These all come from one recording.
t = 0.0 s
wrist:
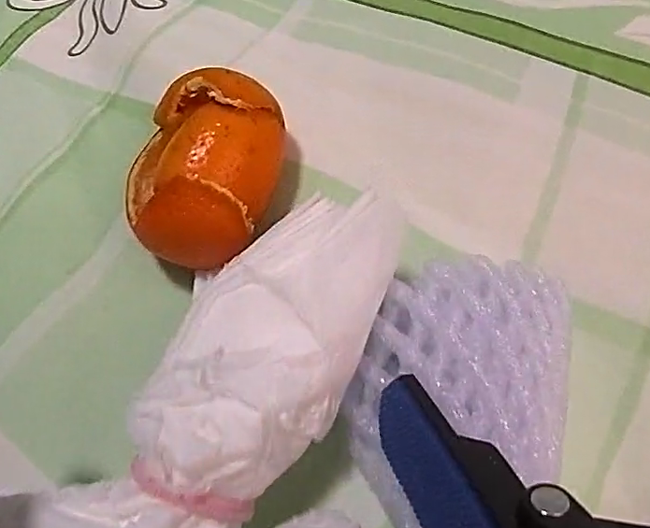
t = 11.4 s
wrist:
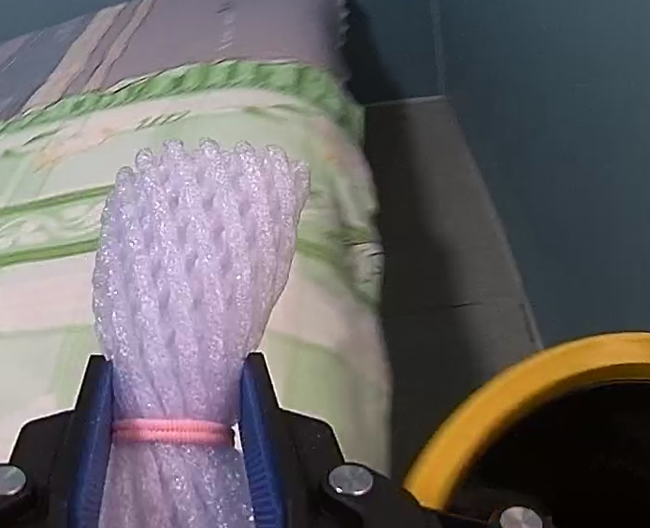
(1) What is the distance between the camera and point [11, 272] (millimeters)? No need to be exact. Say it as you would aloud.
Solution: four hundred ninety-four millimetres
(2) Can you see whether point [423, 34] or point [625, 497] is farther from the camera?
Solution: point [423, 34]
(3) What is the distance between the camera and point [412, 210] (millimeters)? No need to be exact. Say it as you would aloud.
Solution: one thousand three hundred fifty-five millimetres
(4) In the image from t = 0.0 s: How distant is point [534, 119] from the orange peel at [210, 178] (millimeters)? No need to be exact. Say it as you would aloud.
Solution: one hundred thirteen millimetres
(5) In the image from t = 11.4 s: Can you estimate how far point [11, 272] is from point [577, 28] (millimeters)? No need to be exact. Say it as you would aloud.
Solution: seven hundred twenty-two millimetres
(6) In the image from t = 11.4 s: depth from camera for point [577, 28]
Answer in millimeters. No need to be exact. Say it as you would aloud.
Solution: six hundred forty-seven millimetres
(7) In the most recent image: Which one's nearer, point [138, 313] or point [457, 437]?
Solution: point [138, 313]
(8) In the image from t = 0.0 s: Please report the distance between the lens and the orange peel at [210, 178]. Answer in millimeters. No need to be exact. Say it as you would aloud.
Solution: one hundred fifty-one millimetres
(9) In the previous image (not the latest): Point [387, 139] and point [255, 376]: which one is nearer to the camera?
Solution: point [255, 376]
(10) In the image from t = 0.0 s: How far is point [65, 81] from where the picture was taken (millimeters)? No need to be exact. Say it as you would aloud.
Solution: two hundred twenty-five millimetres
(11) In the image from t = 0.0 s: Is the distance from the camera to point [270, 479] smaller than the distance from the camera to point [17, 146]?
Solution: yep
